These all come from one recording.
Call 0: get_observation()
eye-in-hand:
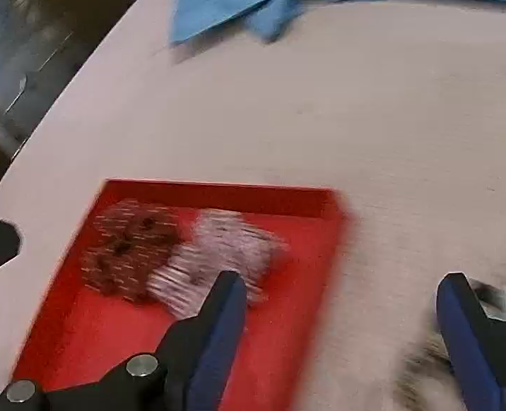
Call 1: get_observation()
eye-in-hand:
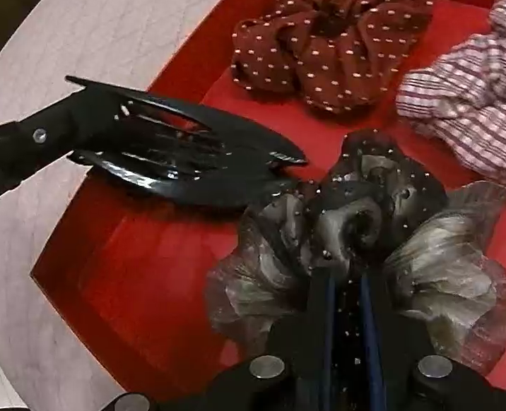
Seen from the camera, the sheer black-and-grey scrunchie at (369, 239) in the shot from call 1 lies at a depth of 11 centimeters.
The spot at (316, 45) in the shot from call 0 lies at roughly 42 centimeters from the camera.
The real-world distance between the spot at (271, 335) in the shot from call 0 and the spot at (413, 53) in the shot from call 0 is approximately 27 centimeters.
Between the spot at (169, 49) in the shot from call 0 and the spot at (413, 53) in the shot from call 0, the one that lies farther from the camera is the spot at (169, 49) in the shot from call 0.
